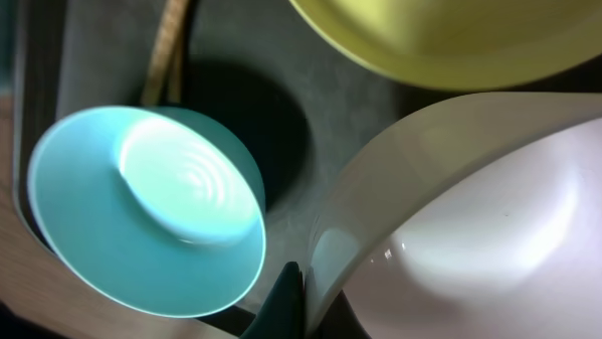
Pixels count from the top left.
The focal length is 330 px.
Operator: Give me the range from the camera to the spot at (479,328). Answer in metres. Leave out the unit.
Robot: 0.131
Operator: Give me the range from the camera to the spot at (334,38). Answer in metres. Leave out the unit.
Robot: 0.142
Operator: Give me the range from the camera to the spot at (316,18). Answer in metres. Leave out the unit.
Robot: 0.141
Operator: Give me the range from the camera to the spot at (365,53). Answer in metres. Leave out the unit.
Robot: 0.147
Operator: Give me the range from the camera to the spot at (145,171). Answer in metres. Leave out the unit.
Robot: 0.199
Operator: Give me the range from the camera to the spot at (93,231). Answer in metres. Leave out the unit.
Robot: 0.198
